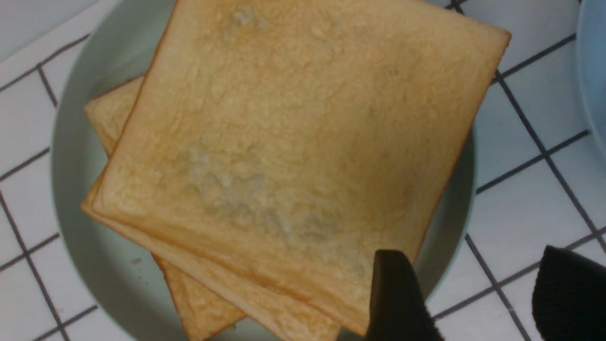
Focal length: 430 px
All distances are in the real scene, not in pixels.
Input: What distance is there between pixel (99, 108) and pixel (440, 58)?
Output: 14.6 centimeters
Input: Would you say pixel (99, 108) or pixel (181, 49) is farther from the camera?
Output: pixel (99, 108)
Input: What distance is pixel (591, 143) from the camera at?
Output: 19.4 centimeters
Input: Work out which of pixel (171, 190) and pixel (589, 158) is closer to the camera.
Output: pixel (171, 190)
